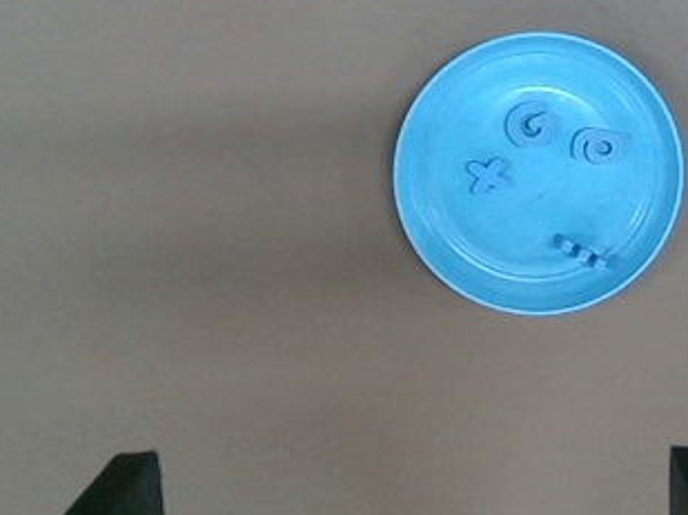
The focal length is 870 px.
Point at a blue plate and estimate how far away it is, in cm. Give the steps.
Position in the image: (539, 159)
Edge pixels: (395, 173), (682, 173)
Apparent span = 682 - 395 = 287 px
Actual span ≈ 19.7 cm
Distance = focal length × actual span / apparent span = 870 × 19.7 / 287 = 59.7 cm
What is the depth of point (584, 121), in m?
0.599
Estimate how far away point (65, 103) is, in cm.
61.0
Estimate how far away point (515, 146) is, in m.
0.604
